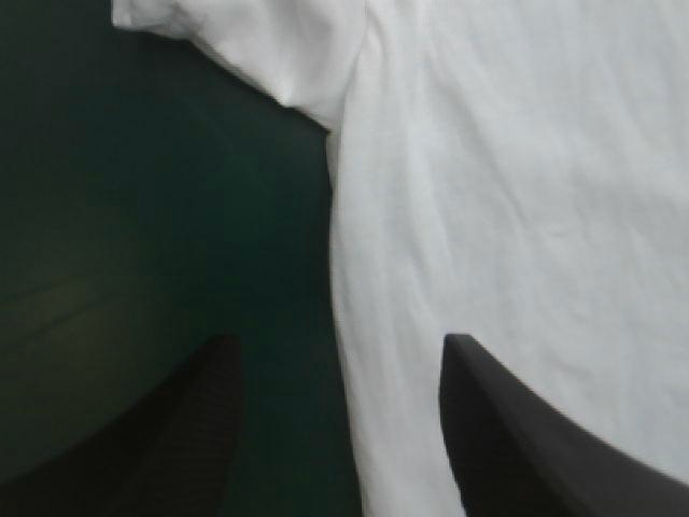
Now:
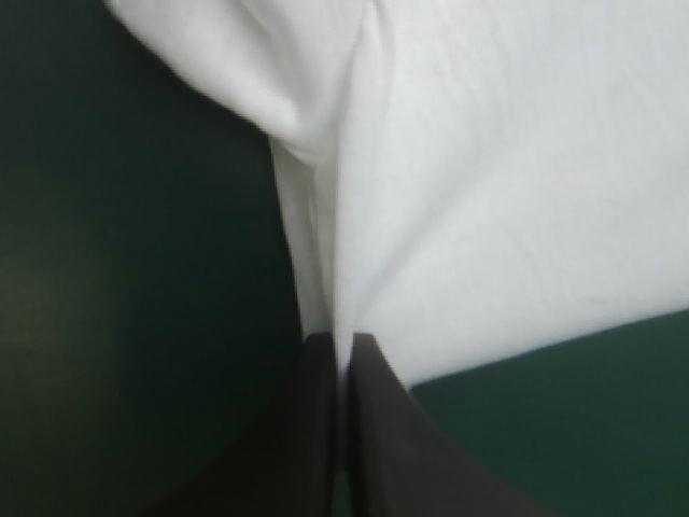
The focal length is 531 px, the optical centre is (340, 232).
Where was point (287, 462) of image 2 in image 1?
on the gripper
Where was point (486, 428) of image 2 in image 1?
out of view
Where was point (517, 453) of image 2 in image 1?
out of view
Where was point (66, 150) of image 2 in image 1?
out of view
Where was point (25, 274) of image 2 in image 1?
out of view
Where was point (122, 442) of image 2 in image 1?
out of view
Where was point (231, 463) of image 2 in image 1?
on the gripper
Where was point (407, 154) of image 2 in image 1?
out of view
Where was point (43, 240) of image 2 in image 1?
out of view
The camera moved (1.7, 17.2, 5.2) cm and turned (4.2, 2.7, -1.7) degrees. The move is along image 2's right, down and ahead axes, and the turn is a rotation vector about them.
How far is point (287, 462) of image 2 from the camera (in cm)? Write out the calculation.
In image 1: it moves with the camera, so can't triangulate
Depth ≈ 7.0 cm
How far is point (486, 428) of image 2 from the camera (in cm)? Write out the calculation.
In image 1: out of view, so can't triangulate
Depth ≈ 14.1 cm
